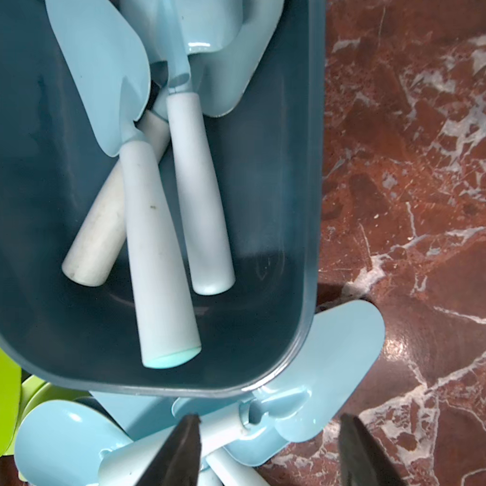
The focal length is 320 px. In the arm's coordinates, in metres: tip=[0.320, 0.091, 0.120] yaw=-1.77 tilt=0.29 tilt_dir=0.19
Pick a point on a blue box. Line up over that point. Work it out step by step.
Blue box: pixel (9, 206)
Where the gripper would land: (284, 342)
Error right in the image ~ -0.148 m
Error up in the image ~ 0.053 m
Image right, in the arm's axes = (cos(yaw), sin(yaw)) = (cos(-1.77), sin(-1.77)) = (-0.198, -0.980)
Image up, in the arm's axes = (-sin(yaw), cos(yaw)) = (0.980, -0.198)
Move = error right * image right + error up * image up = -0.148 * (-0.198, -0.980) + 0.053 * (0.980, -0.198) = (0.081, 0.135) m
New position = tip + move = (0.320, 0.091) + (0.081, 0.135) = (0.401, 0.226) m
Distance to move = sqrt(0.081**2 + 0.135**2) = 0.157 m
Lined up already (within 0.02 m)? 0.157 >= 0.02, so no
